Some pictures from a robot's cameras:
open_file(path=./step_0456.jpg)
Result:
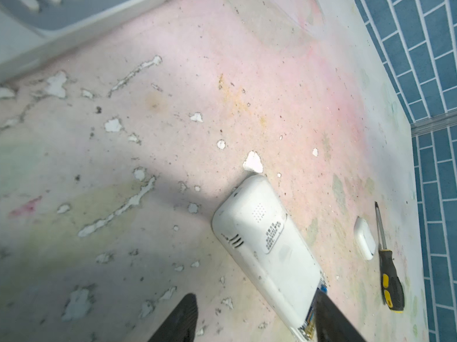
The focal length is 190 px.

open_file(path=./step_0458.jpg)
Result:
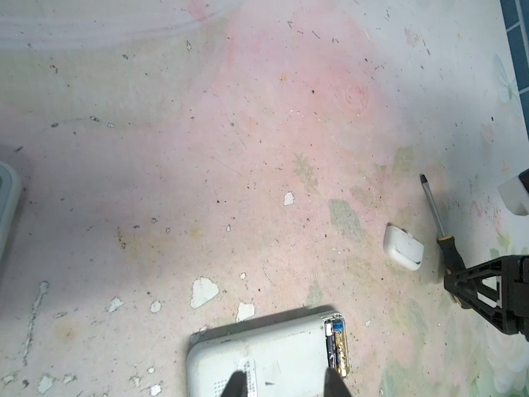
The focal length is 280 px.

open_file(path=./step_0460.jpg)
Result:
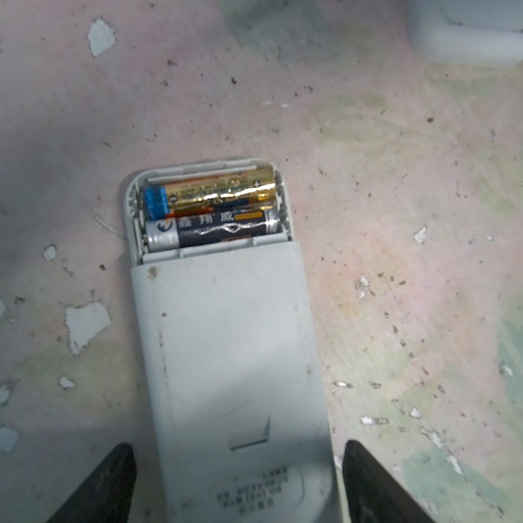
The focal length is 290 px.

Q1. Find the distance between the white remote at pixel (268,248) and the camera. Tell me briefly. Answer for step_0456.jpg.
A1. Roughly 14.0 centimetres from the viewpoint.

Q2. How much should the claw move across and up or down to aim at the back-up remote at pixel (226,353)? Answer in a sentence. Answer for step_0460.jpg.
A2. Adjust 0.2 centimetres left and 3.1 centimetres up.

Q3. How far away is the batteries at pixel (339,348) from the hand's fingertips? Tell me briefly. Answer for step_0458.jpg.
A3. Roughly 16.2 centimetres.

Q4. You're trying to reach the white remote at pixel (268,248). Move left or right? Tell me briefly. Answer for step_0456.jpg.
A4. Easy: right.

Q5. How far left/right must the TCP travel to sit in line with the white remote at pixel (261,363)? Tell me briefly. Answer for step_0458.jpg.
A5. 1.3 centimetres left.

